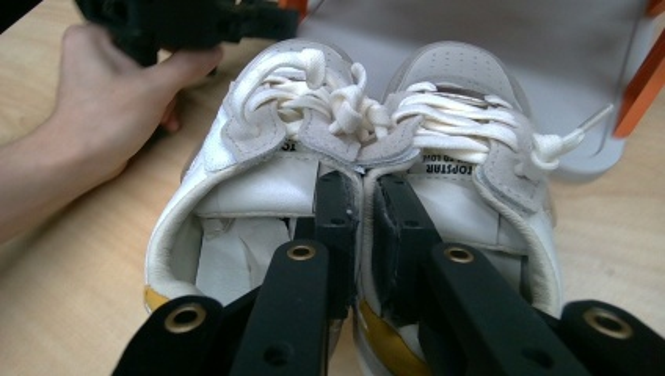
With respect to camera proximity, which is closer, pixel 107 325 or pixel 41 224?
pixel 107 325

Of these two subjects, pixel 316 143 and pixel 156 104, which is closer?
pixel 316 143

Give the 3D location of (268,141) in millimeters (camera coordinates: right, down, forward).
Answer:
(-19, -15, 106)

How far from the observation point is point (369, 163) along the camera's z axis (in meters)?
0.109

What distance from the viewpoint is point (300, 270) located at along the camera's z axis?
6.8cm

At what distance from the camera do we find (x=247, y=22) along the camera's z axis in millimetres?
221

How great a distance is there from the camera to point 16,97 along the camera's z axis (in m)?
0.300

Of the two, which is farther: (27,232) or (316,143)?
(27,232)

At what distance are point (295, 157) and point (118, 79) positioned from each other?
6.20 inches

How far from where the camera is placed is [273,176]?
0.369 ft

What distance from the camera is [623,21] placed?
0.749 ft

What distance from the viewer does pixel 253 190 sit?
11.2 cm

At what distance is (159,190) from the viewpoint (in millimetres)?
235

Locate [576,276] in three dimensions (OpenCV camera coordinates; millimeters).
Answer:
(126, 45, 173)

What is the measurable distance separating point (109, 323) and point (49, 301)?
0.154 ft

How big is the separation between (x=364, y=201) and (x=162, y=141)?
0.678ft

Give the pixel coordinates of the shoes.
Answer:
(361, 157)
